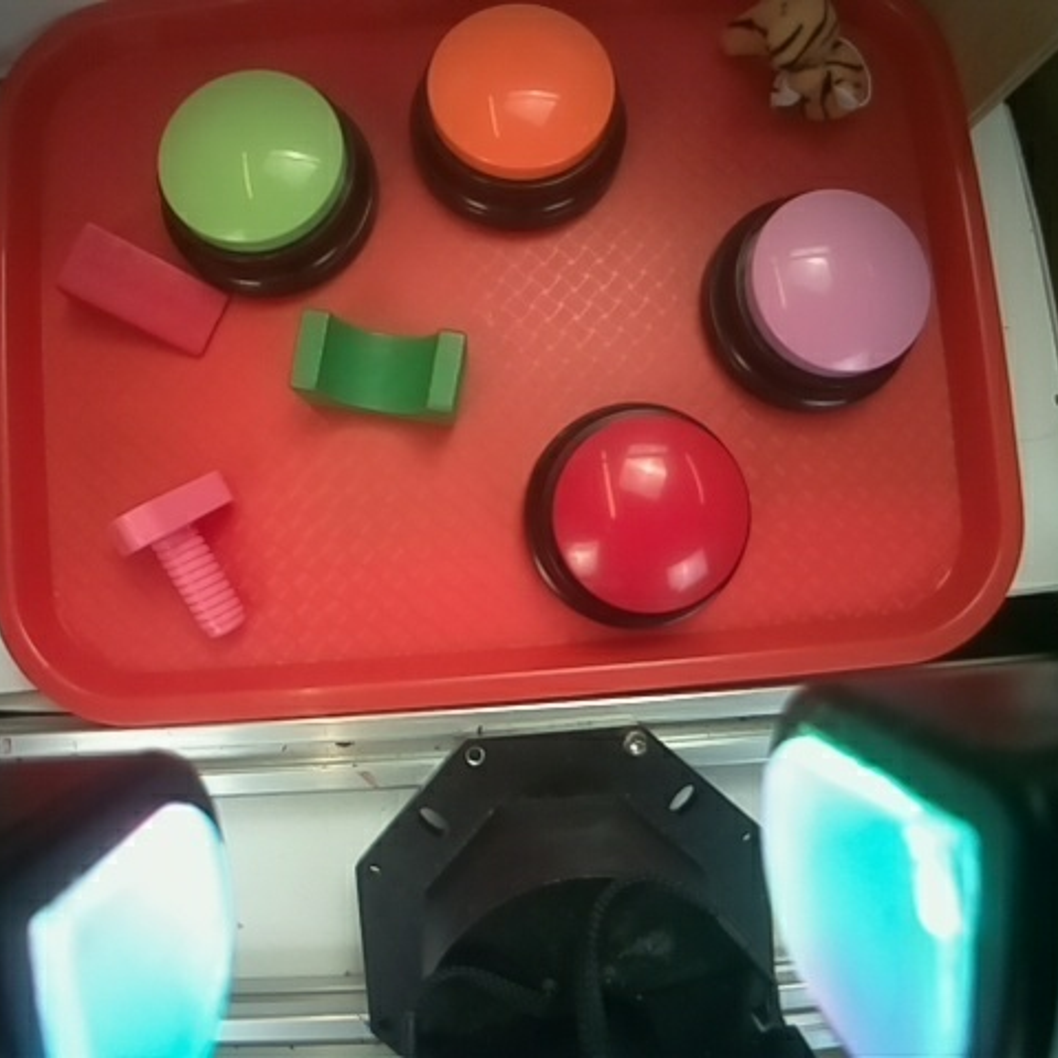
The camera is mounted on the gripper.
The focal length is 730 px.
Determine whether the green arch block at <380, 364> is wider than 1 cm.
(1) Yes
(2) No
1
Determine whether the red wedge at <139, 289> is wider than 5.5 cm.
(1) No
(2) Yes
1
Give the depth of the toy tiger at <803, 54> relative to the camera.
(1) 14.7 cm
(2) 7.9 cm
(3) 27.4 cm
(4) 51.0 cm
3
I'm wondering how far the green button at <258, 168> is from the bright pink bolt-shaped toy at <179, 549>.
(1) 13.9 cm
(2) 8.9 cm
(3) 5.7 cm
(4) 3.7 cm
1
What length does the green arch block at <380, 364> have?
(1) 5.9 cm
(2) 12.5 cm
1
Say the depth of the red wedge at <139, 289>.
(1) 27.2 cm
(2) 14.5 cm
1
